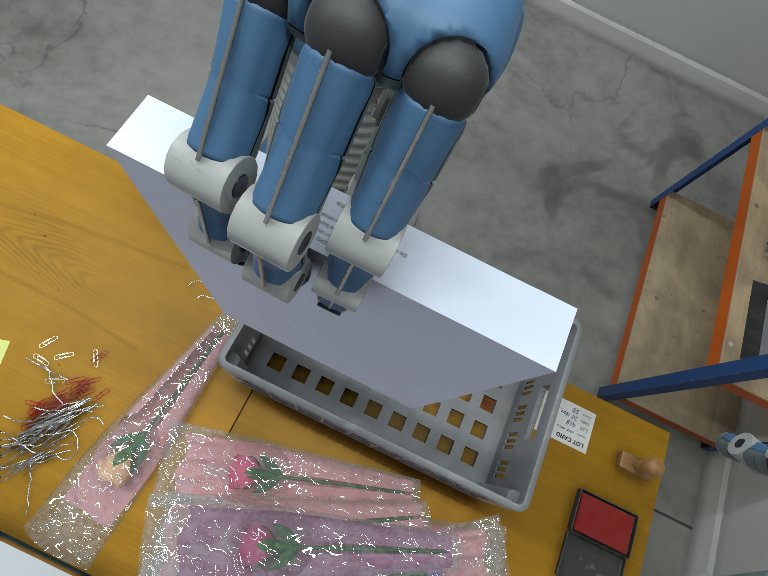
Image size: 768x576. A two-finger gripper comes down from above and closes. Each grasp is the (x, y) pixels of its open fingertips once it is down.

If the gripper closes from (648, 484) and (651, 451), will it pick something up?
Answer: Yes

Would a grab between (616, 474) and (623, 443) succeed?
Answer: No

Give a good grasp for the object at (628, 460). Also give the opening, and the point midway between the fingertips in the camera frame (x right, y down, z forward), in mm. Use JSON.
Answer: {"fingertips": [[639, 443], [648, 489]], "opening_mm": 74, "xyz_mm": [446, 306, 814]}

